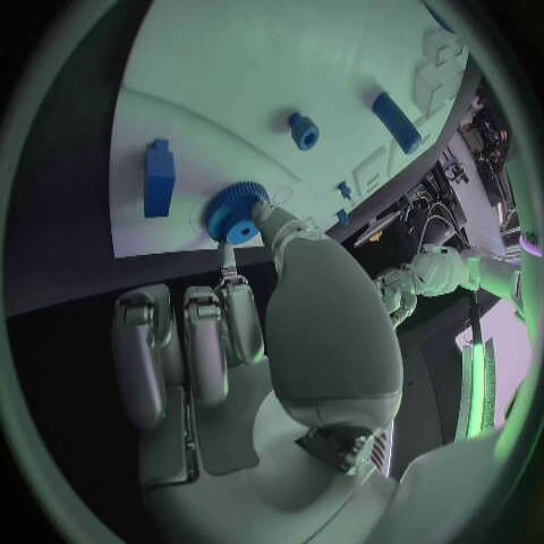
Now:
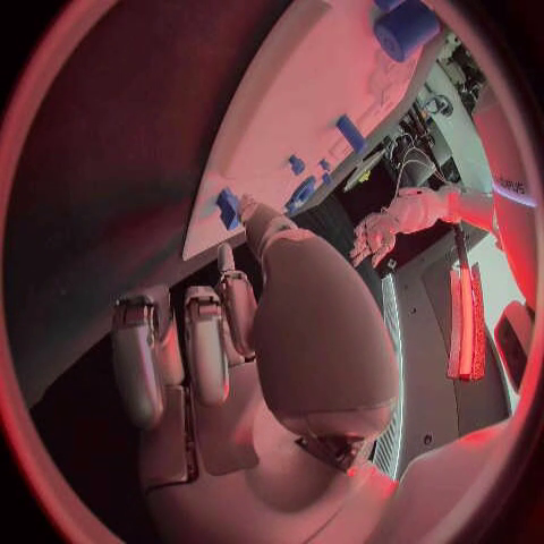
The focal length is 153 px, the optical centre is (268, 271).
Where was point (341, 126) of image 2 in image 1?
[380, 106]
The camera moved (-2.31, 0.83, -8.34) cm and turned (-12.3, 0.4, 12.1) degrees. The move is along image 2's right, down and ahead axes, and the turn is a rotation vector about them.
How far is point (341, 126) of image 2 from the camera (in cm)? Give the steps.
Same point in image 1: (380, 106)
Lens distortion: too large to triangulate
Depth by eye ≈ 12.5 cm
